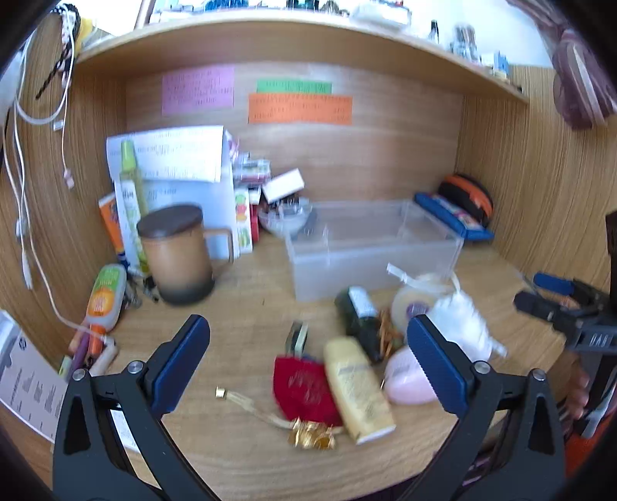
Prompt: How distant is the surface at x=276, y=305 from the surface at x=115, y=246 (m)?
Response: 0.300 m

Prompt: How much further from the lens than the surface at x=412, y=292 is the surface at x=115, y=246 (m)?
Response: 0.067 m

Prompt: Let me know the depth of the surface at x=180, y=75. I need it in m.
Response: 0.310 m

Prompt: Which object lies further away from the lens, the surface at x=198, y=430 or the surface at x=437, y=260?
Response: the surface at x=437, y=260

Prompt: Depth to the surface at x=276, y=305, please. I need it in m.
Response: 0.297 m

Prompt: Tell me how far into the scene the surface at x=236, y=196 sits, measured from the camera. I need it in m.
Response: 0.357 m

